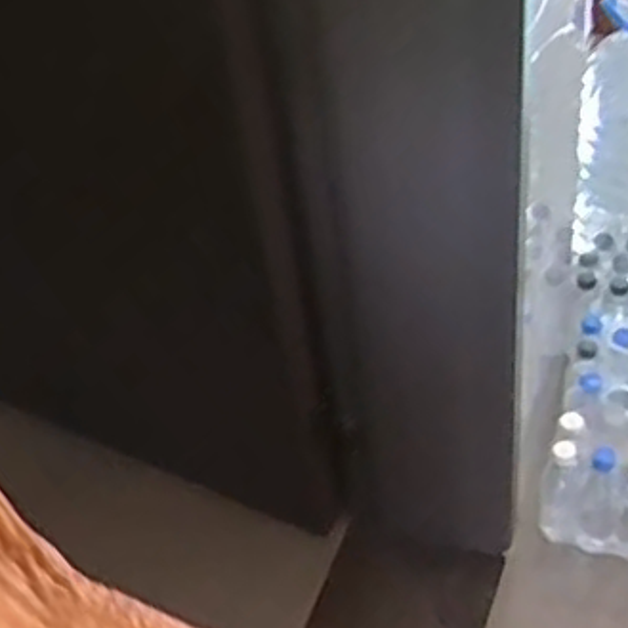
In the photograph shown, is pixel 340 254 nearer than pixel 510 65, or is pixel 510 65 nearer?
pixel 510 65

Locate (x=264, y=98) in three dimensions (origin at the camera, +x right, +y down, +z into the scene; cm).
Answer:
(-5.3, -23.3, 118.8)

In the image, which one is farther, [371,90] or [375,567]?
[375,567]

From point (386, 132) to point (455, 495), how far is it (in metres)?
0.577

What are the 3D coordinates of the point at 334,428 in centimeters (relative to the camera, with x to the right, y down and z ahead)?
(2.8, 15.3, 143.7)

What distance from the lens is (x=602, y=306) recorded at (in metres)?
1.684

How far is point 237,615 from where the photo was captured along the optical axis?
1730 millimetres

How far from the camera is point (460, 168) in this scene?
1.159 m

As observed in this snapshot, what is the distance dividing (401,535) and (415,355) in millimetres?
245

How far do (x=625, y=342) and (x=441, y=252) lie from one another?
44.6 cm

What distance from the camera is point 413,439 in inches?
57.14

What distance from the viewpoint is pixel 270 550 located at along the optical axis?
5.490ft

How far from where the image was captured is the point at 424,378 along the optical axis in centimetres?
139.9

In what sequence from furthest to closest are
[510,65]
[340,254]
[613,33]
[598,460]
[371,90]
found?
[613,33]
[598,460]
[340,254]
[371,90]
[510,65]

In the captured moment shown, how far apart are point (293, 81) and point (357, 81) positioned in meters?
0.076

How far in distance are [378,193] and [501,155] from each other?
159 millimetres

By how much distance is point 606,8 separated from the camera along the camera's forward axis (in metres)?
1.665

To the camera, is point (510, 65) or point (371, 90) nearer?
point (510, 65)

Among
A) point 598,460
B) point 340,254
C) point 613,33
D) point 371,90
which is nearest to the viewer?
point 371,90

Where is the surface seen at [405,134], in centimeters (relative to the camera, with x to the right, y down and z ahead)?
(9.7, -18.9, 115.1)

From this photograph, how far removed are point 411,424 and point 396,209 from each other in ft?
1.111

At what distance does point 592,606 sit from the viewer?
1.553 m

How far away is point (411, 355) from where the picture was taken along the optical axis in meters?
1.381
